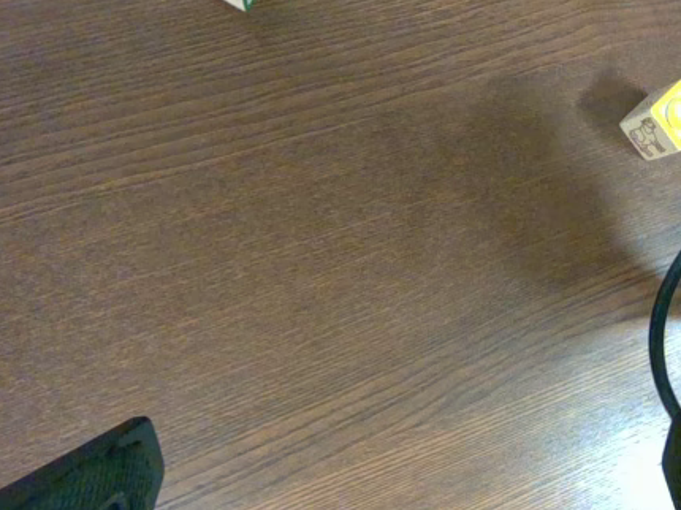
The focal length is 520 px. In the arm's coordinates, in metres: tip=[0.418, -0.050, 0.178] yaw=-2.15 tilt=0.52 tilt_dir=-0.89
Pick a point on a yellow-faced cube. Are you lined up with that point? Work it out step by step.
Yellow-faced cube: pixel (670, 117)
Where the gripper would land: (356, 335)
Gap right in the picture ≈ 0.172 m
Gap up in the picture ≈ 0.122 m
Picture right, in the arm's axes = (cos(yaw), sin(yaw)) = (cos(-2.15), sin(-2.15)) = (-0.547, -0.837)
Picture up, in the arm's axes = (-sin(yaw), cos(yaw)) = (0.837, -0.547)
Move = gap right × picture right + gap up × picture up = 0.172 × (-0.547, -0.837) + 0.122 × (0.837, -0.547) = (0.008, -0.211) m
Target = tip + move = (0.418, -0.050) + (0.008, -0.211) = (0.426, -0.261) m
Length of the move = √(0.008² + (-0.211)²) = 0.211 m
Lined up (within 0.02 m)? 0.211 ≥ 0.02, so no
